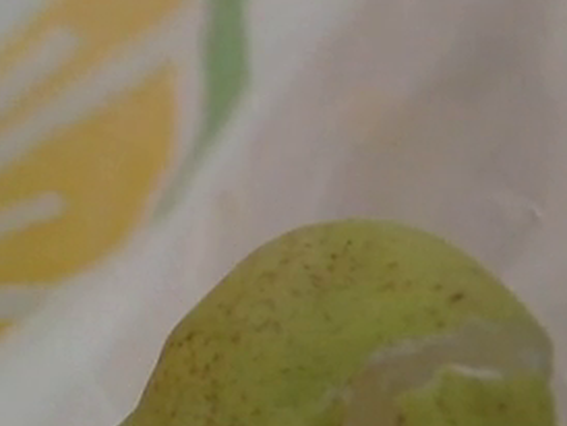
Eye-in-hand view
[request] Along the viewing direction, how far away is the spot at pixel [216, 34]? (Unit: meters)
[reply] Roughly 0.297 m.
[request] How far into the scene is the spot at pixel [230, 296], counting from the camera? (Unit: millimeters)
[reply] Roughly 82 mm.
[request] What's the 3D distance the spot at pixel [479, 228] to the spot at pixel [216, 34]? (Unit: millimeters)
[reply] Roughly 135 mm.
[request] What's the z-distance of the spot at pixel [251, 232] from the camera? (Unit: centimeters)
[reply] Roughly 26.6 cm.
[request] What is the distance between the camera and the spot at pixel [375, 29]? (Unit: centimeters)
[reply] Roughly 24.6 cm.
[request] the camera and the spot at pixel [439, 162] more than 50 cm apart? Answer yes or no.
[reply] No.
